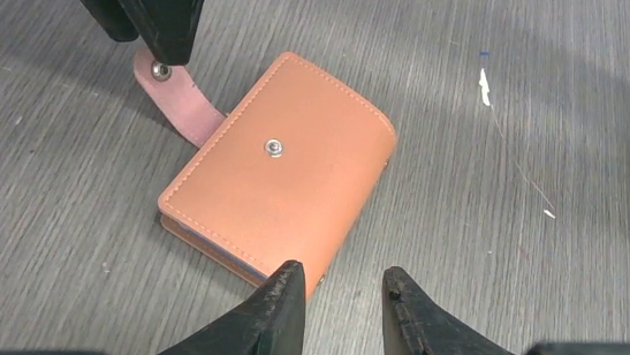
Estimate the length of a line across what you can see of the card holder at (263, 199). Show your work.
Physical size ≈ 7.4 cm
Opposite edges: (216, 131), (355, 220)
Size in the image = √((355 − 216)² + (220 − 131)²) = 165 px
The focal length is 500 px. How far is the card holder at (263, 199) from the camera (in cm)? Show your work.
Depth = focal length × physical size / size in the image = 500 × 7.4 / 165 = 22.4 cm
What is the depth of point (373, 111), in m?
0.252
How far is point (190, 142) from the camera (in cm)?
23.8
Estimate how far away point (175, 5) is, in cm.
18.4
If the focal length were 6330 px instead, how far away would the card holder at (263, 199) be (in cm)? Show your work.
Depth = focal length × physical size / size in the image = 6330 × 7.4 / 165 = 283.9 cm
